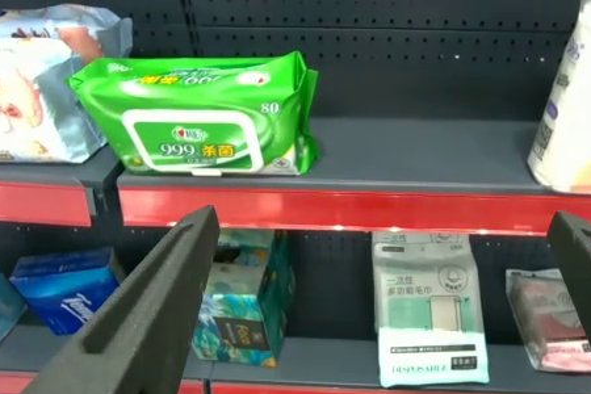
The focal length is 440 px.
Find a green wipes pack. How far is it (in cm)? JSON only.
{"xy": [201, 117], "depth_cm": 36.4}
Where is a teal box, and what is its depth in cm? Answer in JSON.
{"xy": [247, 294], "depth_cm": 57.9}
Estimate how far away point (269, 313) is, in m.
0.646
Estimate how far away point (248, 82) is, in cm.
36.1
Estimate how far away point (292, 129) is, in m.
0.385
